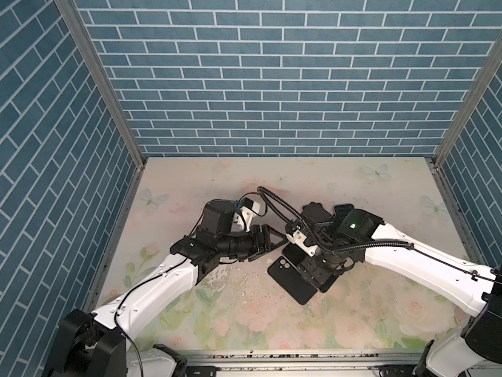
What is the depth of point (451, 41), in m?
0.913
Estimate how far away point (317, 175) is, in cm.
120.2
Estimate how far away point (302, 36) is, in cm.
89.9
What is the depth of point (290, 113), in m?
1.105
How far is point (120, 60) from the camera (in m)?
0.955
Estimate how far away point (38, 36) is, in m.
0.748
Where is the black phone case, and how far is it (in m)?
(292, 280), 0.926 m
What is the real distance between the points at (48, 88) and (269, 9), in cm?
59.5
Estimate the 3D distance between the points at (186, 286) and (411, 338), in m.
0.618
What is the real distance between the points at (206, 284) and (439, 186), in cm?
91.5
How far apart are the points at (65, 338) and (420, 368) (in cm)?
65.6
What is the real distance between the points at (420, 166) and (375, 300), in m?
0.603
